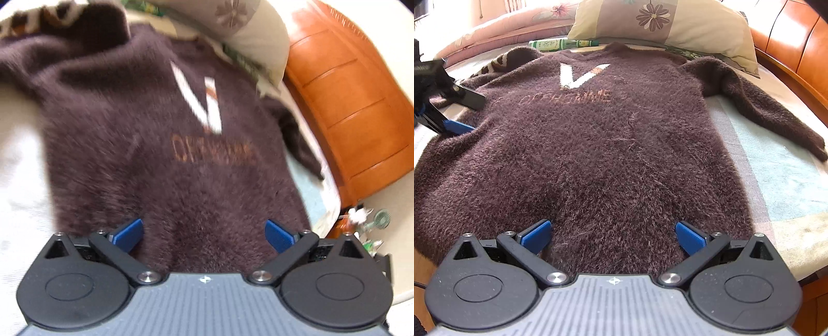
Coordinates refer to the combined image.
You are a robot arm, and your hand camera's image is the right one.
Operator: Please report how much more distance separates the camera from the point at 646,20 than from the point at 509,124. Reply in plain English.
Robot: The point at 646,20 is 9 inches farther back.
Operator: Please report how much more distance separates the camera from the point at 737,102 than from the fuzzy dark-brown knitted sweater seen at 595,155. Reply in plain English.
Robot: The point at 737,102 is 3 inches farther back.
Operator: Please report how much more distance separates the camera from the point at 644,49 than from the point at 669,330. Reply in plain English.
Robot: The point at 644,49 is 18 inches farther back.
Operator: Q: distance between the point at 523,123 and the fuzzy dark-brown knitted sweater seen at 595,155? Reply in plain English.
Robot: About 5 inches.
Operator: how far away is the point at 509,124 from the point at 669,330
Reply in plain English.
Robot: I'd say 10 inches.
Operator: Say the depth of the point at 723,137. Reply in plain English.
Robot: Estimated at 9 inches.
